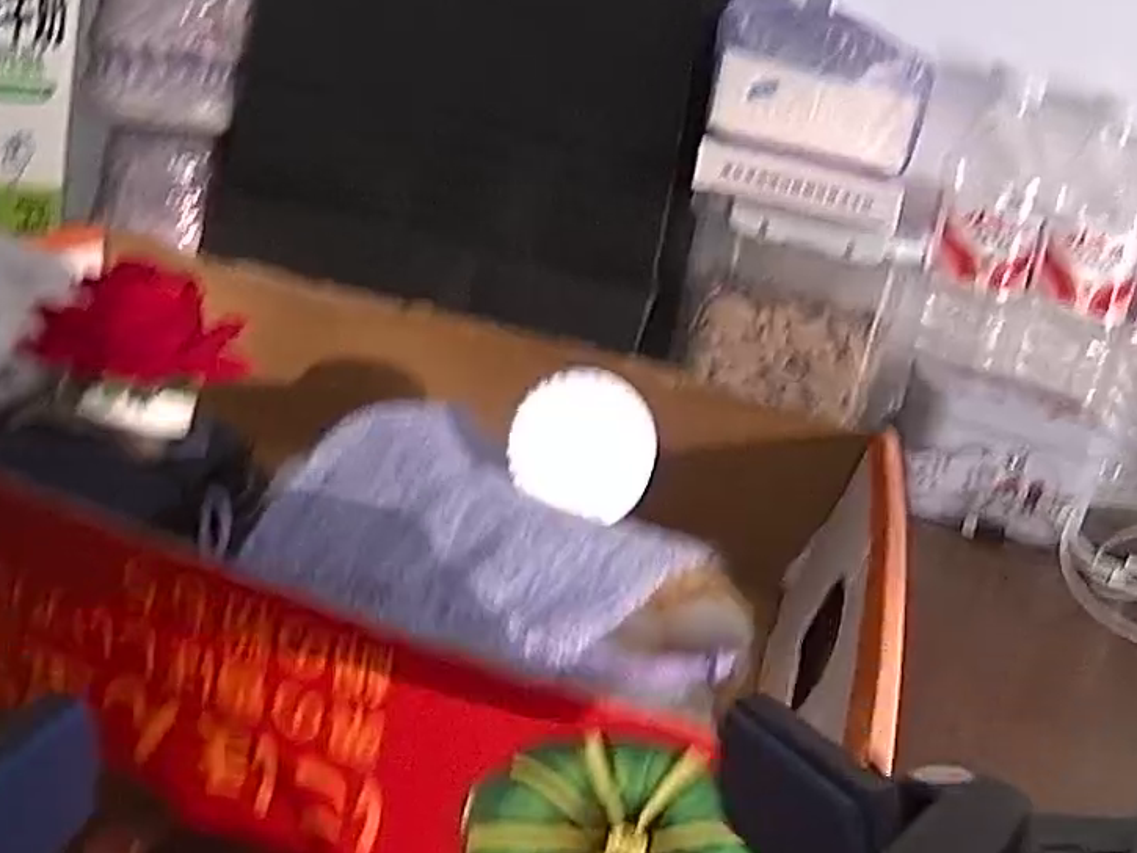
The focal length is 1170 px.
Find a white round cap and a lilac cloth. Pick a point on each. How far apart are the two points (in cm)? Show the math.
White round cap: at (579, 446), depth ≈ 30.8 cm
Lilac cloth: at (405, 524), depth ≈ 26.6 cm
Difference in the image plane ≈ 4.9 cm
Depth difference = 30.8 - 26.6 = 4.2 cm
Total distance = sqrt(difference in the image plane^2 + depth difference^2) = sqrt(4.9^2 + 4.2^2) = 6.5 cm
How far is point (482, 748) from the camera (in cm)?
20.6
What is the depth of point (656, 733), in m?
0.192
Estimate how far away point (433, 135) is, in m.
0.609
